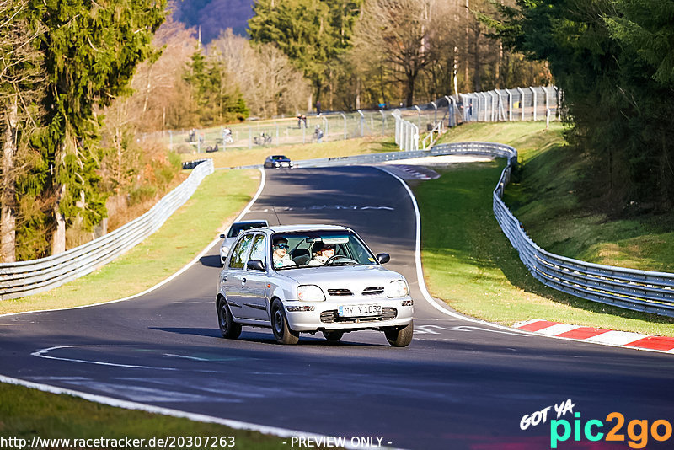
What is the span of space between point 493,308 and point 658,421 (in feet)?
50.8

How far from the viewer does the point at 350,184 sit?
58594mm

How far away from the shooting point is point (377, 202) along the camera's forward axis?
50188mm

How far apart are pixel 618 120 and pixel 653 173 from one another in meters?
2.36

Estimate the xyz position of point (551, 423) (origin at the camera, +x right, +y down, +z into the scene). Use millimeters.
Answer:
(1617, 1496, 7254)

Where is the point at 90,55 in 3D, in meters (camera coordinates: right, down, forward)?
(-9.94, -6.84, 38.78)

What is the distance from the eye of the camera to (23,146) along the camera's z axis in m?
40.0

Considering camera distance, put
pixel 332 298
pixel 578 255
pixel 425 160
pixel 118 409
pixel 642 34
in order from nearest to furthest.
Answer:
pixel 118 409
pixel 332 298
pixel 642 34
pixel 578 255
pixel 425 160

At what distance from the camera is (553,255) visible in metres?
27.7

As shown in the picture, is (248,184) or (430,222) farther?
(248,184)

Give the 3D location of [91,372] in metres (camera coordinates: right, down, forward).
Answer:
(-2.51, 1.50, 9.81)

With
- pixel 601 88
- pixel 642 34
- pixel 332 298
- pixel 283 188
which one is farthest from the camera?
pixel 283 188

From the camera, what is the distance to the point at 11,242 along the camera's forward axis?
40.5m

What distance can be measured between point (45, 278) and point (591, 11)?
21479 mm

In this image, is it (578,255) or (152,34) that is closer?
(578,255)

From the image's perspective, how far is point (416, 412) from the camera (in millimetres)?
7551

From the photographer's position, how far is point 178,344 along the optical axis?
13.7m

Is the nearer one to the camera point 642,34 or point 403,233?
point 642,34

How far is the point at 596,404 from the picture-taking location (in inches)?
320

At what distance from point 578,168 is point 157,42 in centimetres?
3948

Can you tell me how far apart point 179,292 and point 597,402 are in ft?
68.0

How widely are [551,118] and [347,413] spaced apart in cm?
7478

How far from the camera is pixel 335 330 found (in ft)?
43.8
